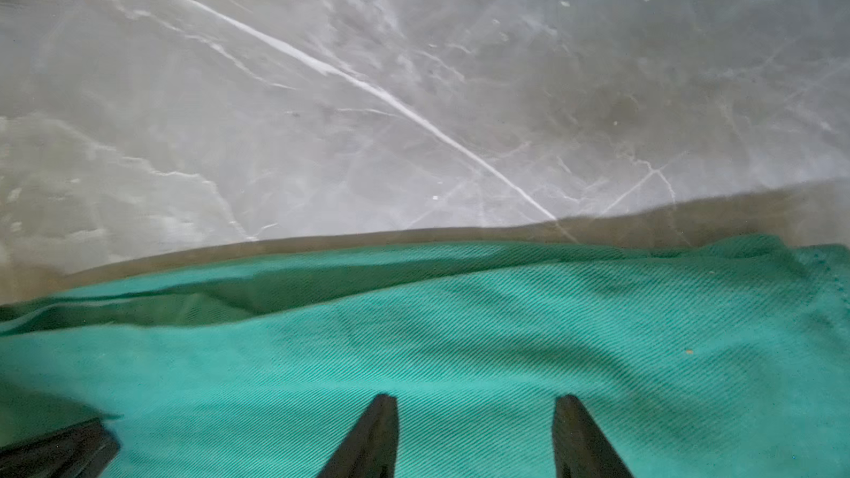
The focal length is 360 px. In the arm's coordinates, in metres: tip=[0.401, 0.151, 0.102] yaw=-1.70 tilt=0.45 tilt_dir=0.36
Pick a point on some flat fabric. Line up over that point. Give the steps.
Flat fabric: at (500, 330)
Going straight down, the gripper lands at: (503, 307)
Error right in the picture ≈ -0.001 m
Error up in the picture ≈ -0.010 m
Picture right, in the arm's axes = (cos(yaw), sin(yaw)) = (cos(-1.70), sin(-1.70)) = (-0.129, -0.992)
Picture up, in the arm's axes = (-sin(yaw), cos(yaw)) = (0.992, -0.129)
Move = error right × picture right + error up × picture up = -0.001 × (-0.129, -0.992) + (-0.010) × (0.992, -0.129) = (-0.010, 0.002) m
Target = tip + move = (0.401, 0.151) + (-0.010, 0.002) = (0.391, 0.153) m
Distance to move = √((-0.010)² + 0.002²) = 0.010 m
Already lined up (within 0.02 m)? 0.010 < 0.02, so yes
